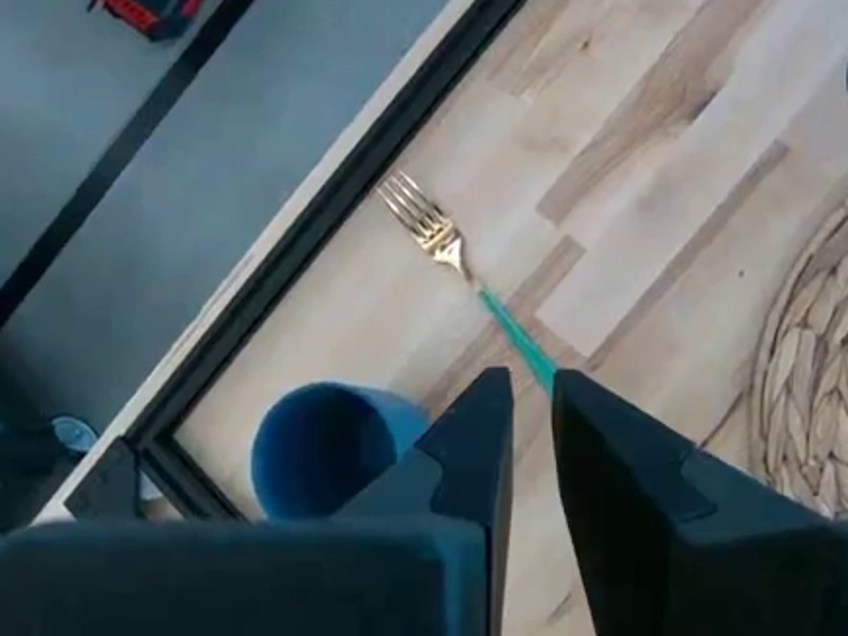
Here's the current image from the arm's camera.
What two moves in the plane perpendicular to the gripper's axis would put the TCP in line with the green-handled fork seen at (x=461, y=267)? 25 millimetres to the left and 69 millimetres down
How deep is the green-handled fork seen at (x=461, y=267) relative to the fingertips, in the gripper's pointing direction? Around 291 millimetres
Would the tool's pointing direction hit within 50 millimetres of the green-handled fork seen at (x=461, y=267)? No
